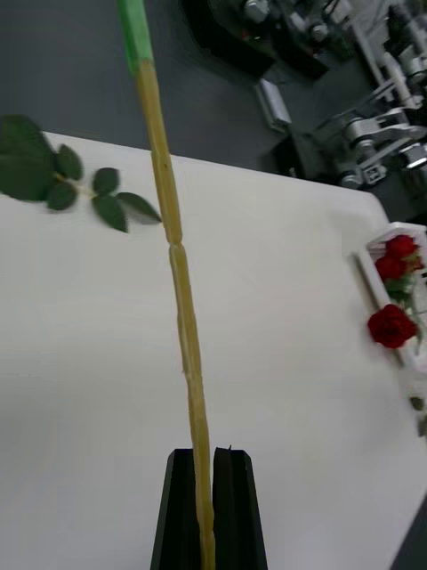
Prompt: distance camera the point at (390, 321)
Give it in centimetres. No need to be exact. Leave out the unit.
Response: 75

Prompt: Camera-to-point at (370, 493) range? Give it in centimetres. No need to be exact. Leave out the unit.
Response: 58

Prompt: Need the closer of the point at (162, 25) and the point at (63, 277) to the camera.
Response: point at (63, 277)

